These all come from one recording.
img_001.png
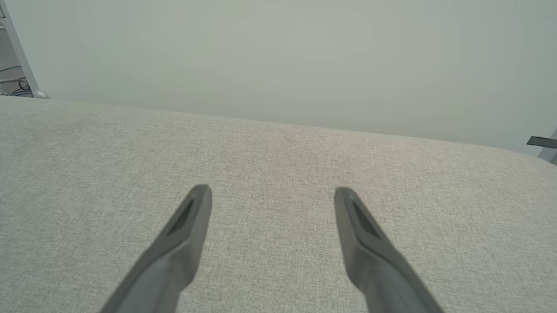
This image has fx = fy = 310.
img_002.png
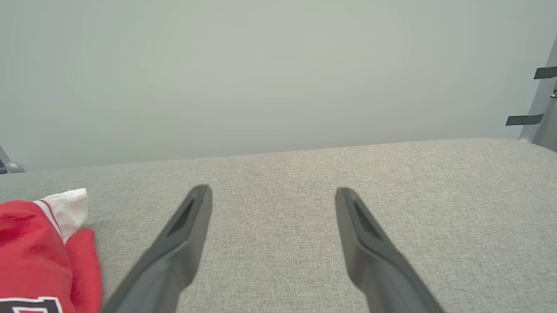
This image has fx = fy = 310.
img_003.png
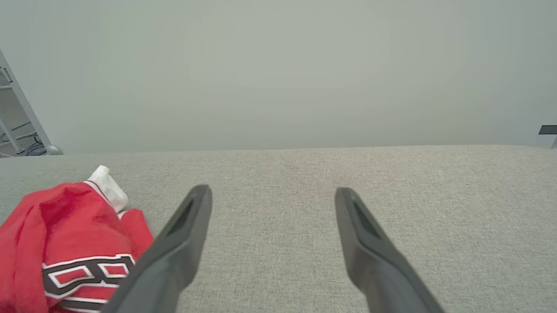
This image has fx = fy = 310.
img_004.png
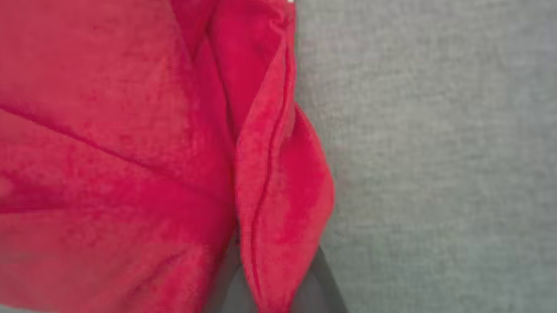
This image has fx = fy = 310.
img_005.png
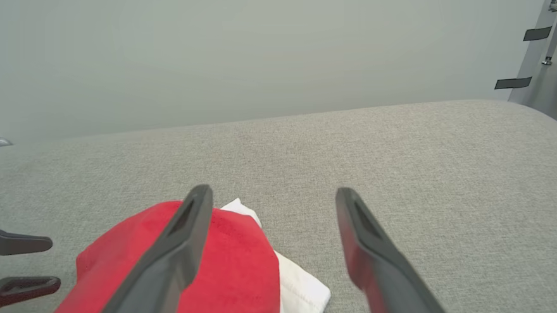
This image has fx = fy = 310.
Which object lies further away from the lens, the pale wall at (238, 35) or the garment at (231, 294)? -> The pale wall.
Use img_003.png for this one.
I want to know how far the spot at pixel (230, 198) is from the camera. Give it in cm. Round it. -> 36 cm.
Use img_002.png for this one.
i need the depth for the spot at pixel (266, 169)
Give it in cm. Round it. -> 40 cm.
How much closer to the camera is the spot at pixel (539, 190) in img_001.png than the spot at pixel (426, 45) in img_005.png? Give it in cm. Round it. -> 21 cm.
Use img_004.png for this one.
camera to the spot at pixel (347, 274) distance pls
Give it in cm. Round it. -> 10 cm.
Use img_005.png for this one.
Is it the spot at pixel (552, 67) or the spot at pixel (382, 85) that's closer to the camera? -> The spot at pixel (382, 85).
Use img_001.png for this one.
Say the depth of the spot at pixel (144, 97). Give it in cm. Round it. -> 72 cm.
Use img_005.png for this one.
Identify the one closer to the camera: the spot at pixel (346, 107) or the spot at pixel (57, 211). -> The spot at pixel (57, 211).
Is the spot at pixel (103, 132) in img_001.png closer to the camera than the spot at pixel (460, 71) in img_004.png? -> No.
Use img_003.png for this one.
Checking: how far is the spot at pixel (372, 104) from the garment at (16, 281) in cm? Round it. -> 60 cm.
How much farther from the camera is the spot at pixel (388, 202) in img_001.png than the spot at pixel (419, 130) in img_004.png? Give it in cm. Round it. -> 22 cm.
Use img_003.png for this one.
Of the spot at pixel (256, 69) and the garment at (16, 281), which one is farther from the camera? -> The spot at pixel (256, 69).
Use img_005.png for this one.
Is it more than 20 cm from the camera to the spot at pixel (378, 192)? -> Yes.
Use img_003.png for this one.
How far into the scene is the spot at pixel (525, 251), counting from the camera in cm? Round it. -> 28 cm.
